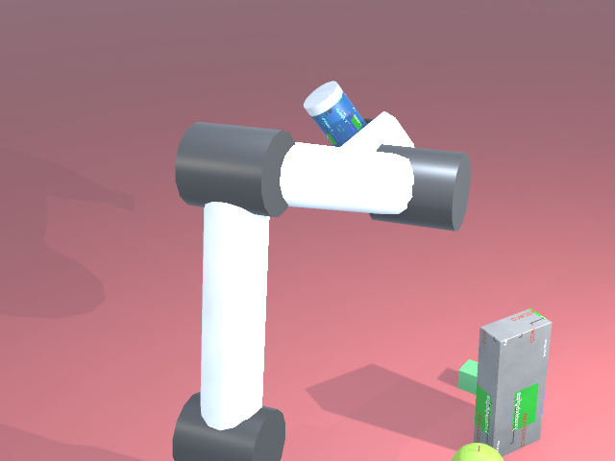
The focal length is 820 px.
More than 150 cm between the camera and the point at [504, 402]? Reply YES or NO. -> NO.
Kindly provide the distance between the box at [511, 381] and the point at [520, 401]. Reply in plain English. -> Just about 4.4 cm.
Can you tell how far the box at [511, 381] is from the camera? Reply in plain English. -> Somewhere near 106.9 cm.
